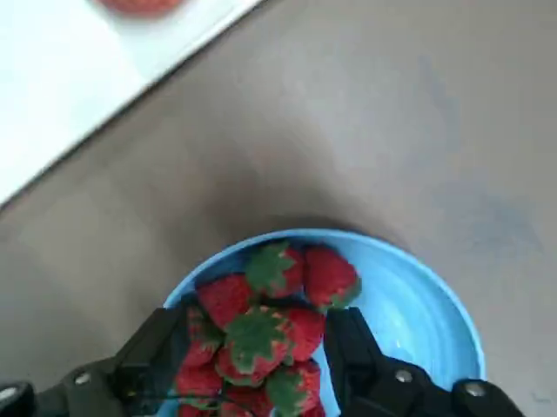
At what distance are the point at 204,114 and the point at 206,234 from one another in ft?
0.23

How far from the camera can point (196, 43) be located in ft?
0.59

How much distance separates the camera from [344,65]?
0.602 ft

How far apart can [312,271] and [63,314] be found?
16.8 cm

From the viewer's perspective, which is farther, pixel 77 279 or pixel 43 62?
pixel 77 279

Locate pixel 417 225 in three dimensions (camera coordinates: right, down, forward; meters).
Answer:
(0.081, 0.008, 0.200)

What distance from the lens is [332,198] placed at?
19.8 cm

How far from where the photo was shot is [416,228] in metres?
0.20

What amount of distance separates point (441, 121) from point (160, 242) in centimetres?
18.0

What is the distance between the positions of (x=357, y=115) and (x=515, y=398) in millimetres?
213

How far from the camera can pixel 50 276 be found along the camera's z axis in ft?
0.70

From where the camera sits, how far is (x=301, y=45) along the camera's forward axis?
0.597ft

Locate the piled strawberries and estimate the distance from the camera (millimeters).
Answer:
(260, 334), 160 millimeters

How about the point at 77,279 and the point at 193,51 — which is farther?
the point at 77,279

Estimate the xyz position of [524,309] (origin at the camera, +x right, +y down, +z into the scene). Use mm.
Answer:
(152, 61, 208)

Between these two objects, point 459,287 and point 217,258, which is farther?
point 459,287

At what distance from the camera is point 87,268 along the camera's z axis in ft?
0.70

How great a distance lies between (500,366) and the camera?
0.22 meters

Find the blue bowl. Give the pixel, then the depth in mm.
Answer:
(418, 304), 202 mm
